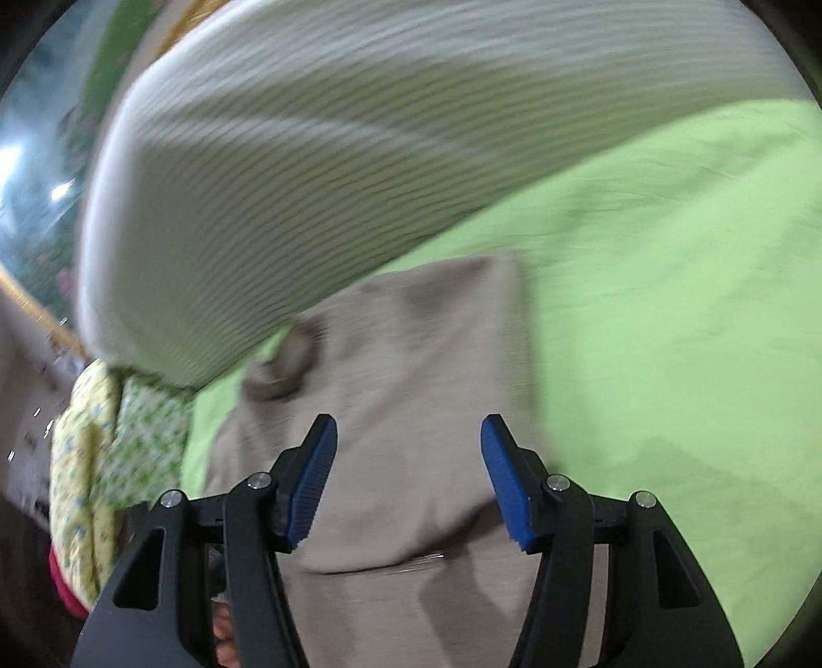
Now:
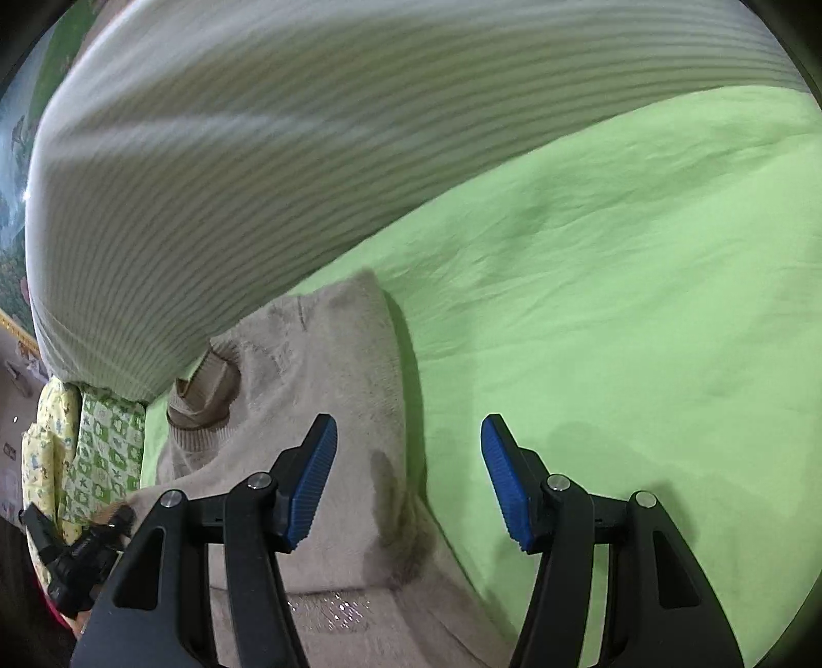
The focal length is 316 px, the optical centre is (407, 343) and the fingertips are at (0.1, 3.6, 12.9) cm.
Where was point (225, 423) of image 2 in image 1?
[296, 395]
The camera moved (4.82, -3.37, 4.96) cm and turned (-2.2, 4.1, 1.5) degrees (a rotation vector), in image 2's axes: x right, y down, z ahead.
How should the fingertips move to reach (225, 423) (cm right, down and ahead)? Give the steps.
Match in image 1: (296, 395)
Lens distortion: too large to triangulate
Depth ~ 24.5 cm
Right of the camera ~ -16.4 cm
Down from the camera ~ 7.2 cm
From the fingertips = (right, down, depth) - fingertips = (-16.4, 7.2, 24.5) - (0.1, 3.6, 12.9) = (-16.5, 3.6, 11.6) cm
Would closing now pinch that exact spot? no
